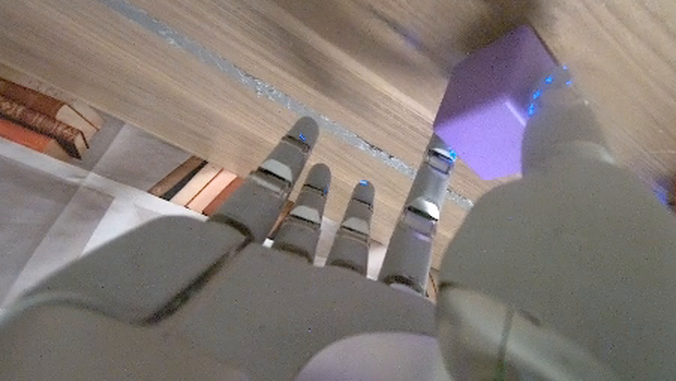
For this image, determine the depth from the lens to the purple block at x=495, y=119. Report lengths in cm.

11.7

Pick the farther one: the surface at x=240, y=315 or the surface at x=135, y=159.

surface at x=135, y=159

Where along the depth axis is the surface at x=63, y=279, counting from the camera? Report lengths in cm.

6.4

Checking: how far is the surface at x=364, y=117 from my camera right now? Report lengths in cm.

24.2

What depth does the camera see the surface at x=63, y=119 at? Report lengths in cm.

45.2

